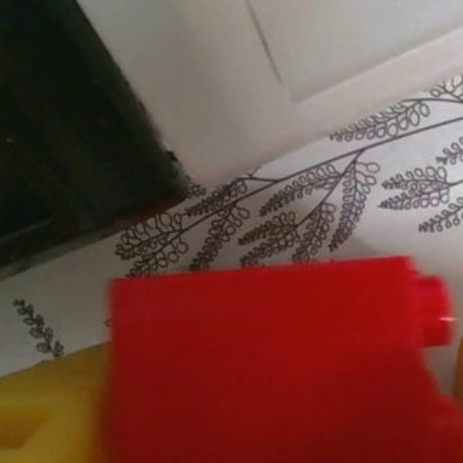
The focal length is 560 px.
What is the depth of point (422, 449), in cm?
7.0
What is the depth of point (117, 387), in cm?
7.3
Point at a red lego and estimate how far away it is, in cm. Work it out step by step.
Position in the image: (275, 382)
Edges: (112, 379), (430, 379)
Apparent span = 430 - 112 = 318 px
True span: about 4.1 cm
Depth = focal length * true span / apparent span = 560 * 4.1 / 318 = 7.2 cm
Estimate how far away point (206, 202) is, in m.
0.102
